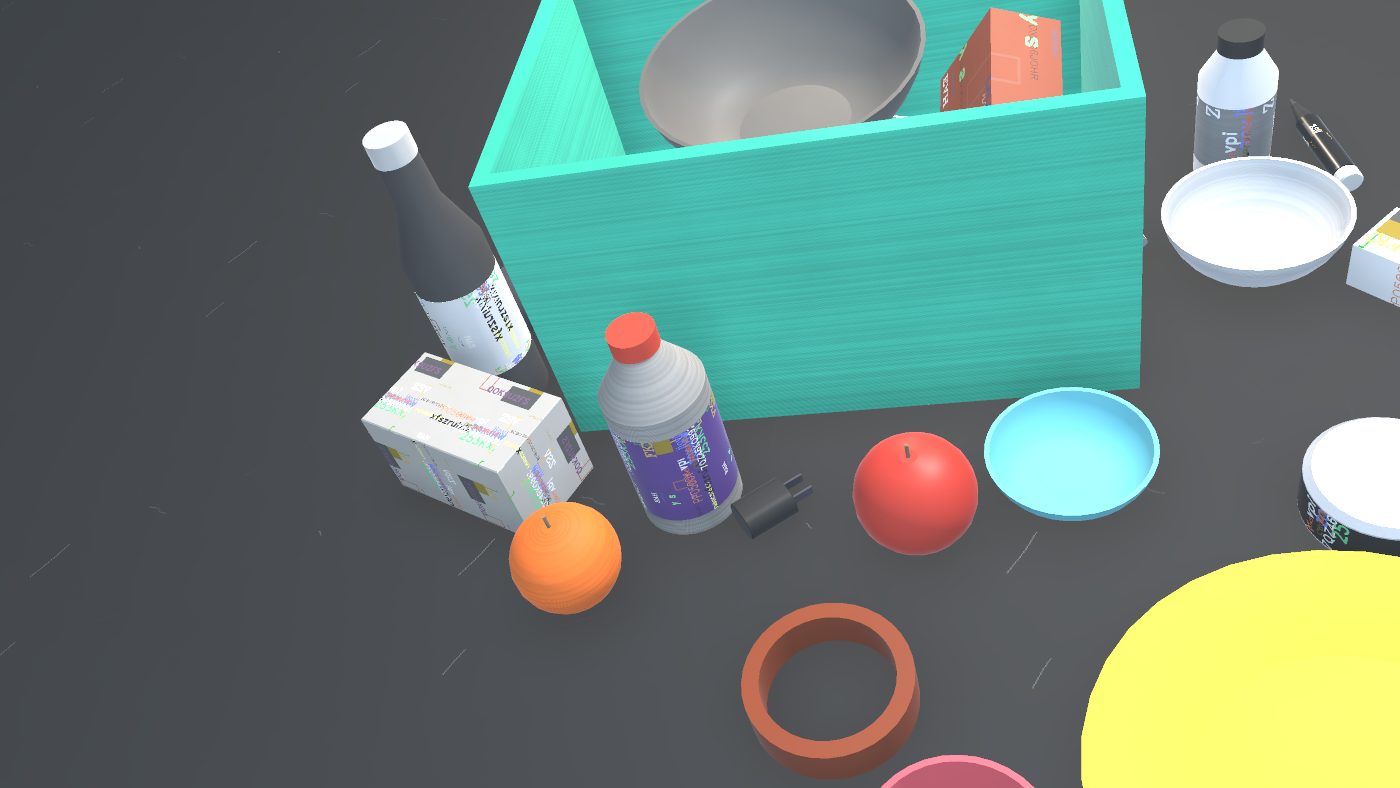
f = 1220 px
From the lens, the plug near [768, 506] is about 76.0 cm away.
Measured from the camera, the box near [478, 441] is 78.5 cm away.
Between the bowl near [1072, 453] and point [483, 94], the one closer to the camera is the bowl near [1072, 453].
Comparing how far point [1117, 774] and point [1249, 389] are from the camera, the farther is point [1249, 389].
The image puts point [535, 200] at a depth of 72.2 cm.
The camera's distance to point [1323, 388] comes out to 74.5 cm.
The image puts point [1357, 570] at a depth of 63.9 cm.
